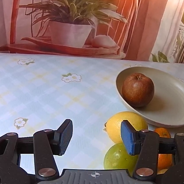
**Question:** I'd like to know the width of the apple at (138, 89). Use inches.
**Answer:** 2.5 in.

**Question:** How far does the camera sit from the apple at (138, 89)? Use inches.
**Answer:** 11.6 in.

